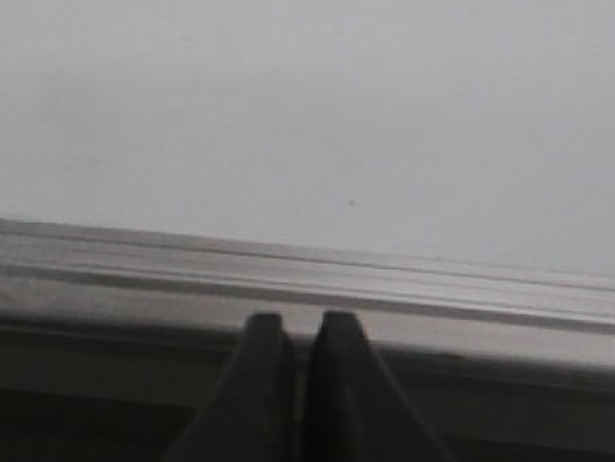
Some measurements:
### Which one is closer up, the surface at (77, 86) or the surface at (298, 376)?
the surface at (298, 376)

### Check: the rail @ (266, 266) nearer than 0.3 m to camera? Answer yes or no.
yes

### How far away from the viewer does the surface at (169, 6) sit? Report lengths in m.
0.193 m

